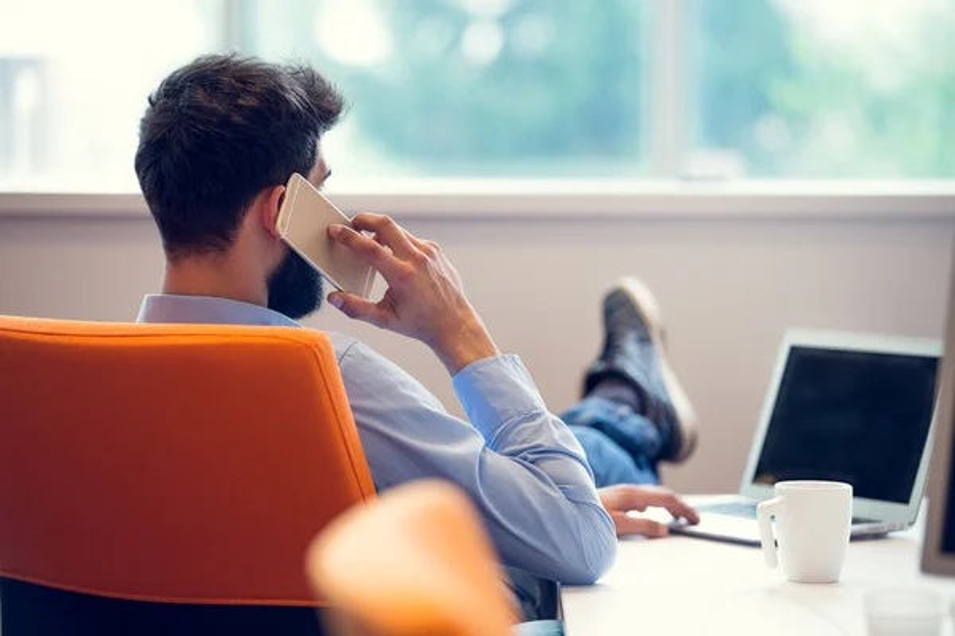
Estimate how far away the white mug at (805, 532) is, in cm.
242.2
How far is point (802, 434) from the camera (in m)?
2.863
